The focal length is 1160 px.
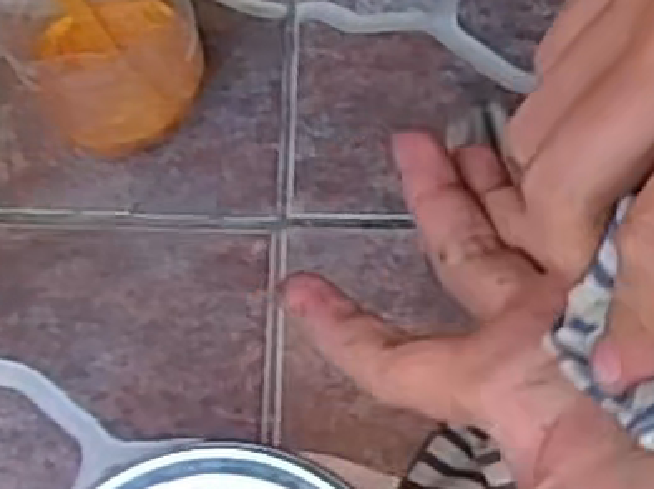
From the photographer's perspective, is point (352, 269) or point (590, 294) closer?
point (590, 294)

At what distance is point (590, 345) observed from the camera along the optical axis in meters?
0.247

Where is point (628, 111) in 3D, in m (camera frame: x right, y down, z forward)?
(0.056, -0.025, 0.217)

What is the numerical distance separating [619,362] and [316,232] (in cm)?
22.8

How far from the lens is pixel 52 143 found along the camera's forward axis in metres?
0.466

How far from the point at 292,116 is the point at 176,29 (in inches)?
2.39

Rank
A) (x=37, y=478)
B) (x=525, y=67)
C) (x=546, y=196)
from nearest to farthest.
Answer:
1. (x=546, y=196)
2. (x=37, y=478)
3. (x=525, y=67)

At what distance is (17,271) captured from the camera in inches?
17.86

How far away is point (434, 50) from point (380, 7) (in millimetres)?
29

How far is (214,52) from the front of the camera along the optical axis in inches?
18.83

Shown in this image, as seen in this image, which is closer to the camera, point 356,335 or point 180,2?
point 356,335

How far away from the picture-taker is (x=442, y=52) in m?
0.478

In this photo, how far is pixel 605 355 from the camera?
0.798 feet

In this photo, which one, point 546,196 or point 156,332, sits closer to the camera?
point 546,196

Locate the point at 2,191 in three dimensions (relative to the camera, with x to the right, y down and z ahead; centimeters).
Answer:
(-13.0, -2.1, 46.5)

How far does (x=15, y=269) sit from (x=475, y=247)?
0.218 m

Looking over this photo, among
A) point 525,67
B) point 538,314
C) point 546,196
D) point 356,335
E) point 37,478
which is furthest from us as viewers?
point 525,67

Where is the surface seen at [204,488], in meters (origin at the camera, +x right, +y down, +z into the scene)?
(-0.032, 0.064, 0.304)

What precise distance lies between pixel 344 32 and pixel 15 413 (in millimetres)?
201

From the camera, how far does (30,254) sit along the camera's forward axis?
1.495 ft

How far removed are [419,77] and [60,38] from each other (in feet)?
0.472

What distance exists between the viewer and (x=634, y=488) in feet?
0.740

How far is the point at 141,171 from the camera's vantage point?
46.5 cm
